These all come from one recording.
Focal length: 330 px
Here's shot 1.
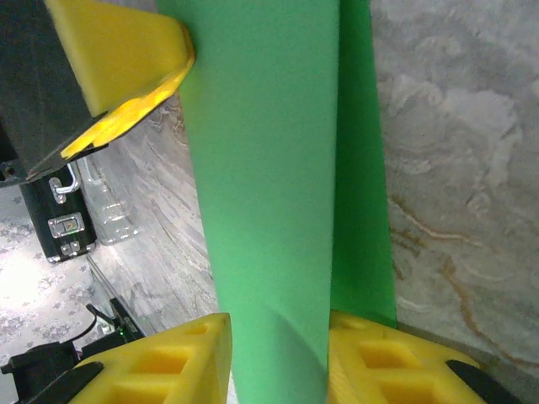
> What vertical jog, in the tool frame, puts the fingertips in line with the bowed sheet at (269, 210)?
Up: 2.0 cm.
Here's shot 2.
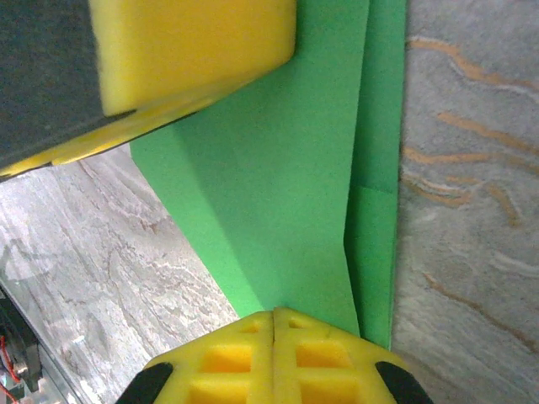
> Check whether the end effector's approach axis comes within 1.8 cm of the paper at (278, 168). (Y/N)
N.
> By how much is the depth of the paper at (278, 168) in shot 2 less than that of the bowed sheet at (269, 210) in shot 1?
3.4 cm.
